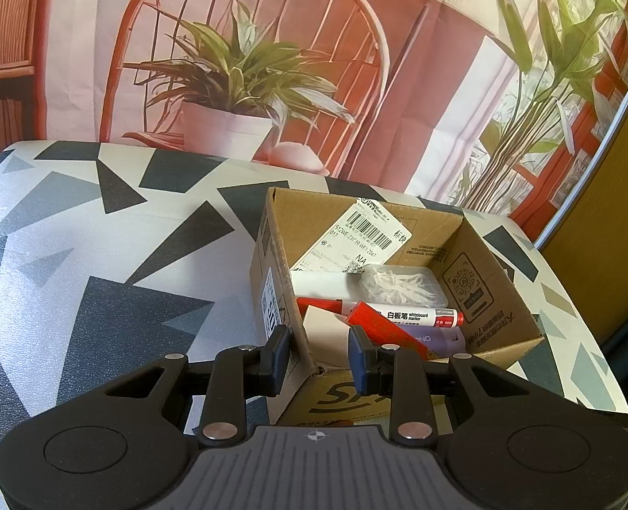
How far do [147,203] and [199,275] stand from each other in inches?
5.05

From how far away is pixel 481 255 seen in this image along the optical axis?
0.292 meters

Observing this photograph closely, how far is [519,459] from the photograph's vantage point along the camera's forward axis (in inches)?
1.72

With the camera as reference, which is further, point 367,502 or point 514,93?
point 514,93

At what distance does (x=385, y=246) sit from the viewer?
0.309 m

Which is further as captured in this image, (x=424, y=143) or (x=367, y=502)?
(x=424, y=143)

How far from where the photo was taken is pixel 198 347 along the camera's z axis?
24.3 cm

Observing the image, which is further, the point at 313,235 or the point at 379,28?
the point at 379,28

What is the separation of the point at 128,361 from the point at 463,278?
0.311m

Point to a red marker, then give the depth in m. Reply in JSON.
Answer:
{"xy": [406, 315], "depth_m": 0.263}

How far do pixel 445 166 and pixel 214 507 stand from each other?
61.2 centimetres

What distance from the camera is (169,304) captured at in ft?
0.860

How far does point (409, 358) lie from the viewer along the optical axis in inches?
3.77

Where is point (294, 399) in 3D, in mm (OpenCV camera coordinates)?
(-10, 74, 158)

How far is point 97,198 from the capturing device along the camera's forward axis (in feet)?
1.074

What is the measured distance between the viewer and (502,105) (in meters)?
0.467

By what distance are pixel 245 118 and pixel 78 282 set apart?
33.2 cm

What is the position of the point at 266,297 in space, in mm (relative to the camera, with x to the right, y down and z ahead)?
(-32, 29, 218)
